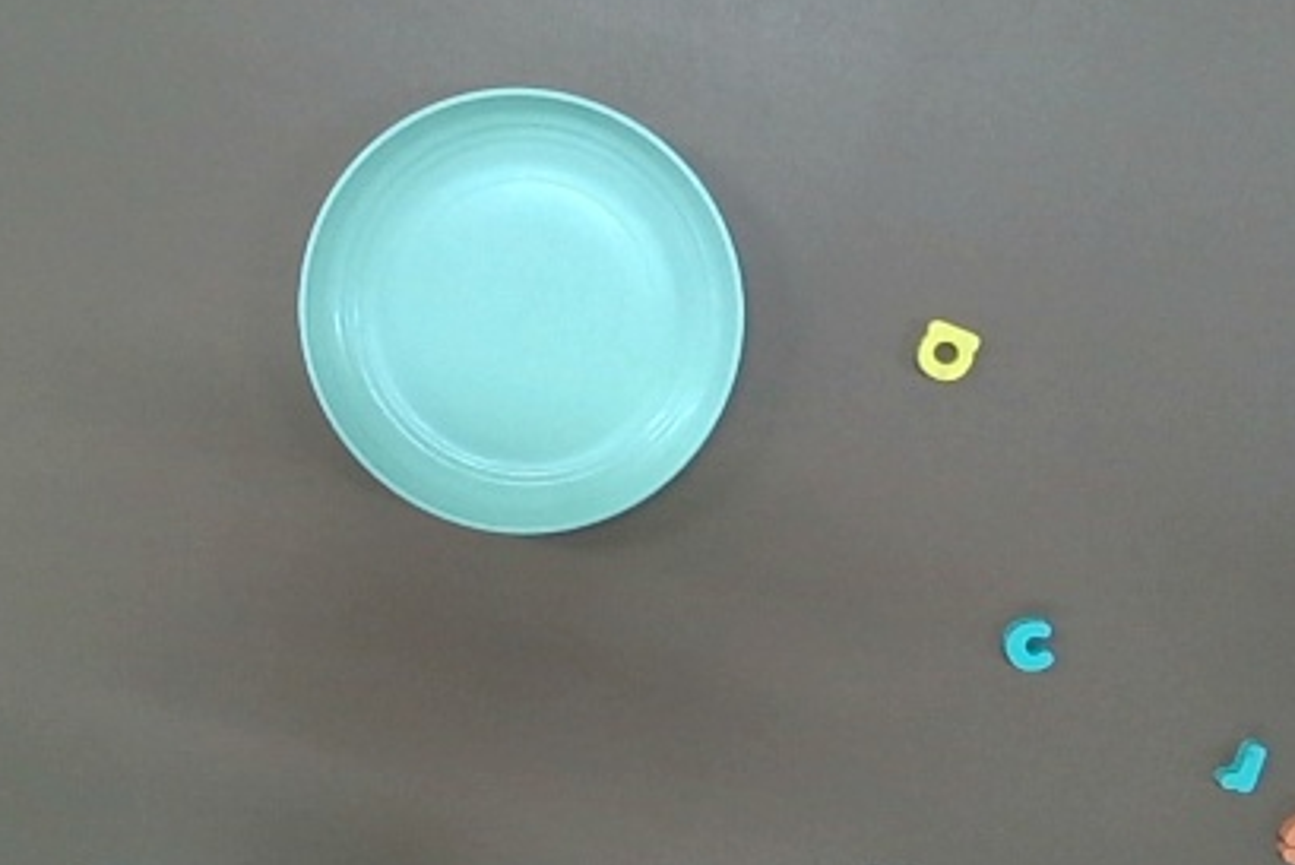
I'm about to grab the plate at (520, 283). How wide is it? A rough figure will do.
20 centimeters
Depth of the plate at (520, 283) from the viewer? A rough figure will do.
56 centimeters
